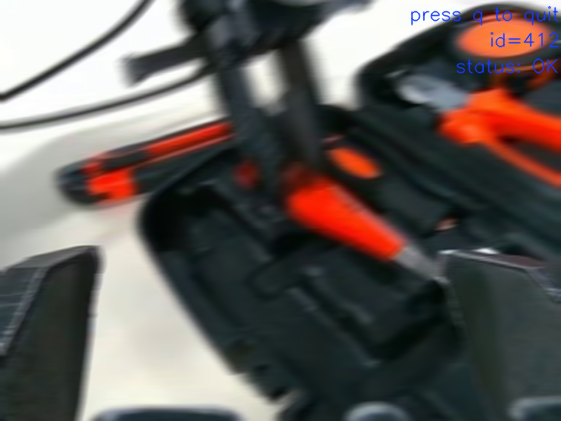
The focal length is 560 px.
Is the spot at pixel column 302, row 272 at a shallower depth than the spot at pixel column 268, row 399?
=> nope
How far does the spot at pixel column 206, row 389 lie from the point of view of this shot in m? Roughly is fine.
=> 0.22
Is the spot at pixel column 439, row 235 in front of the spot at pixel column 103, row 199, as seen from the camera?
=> yep
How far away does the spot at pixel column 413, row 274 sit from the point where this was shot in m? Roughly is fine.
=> 0.23
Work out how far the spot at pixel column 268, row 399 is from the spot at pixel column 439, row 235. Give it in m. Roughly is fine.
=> 0.10
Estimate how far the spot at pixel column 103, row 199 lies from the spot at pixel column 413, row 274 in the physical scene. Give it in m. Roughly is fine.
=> 0.18
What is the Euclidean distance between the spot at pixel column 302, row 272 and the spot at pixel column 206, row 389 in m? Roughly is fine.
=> 0.06
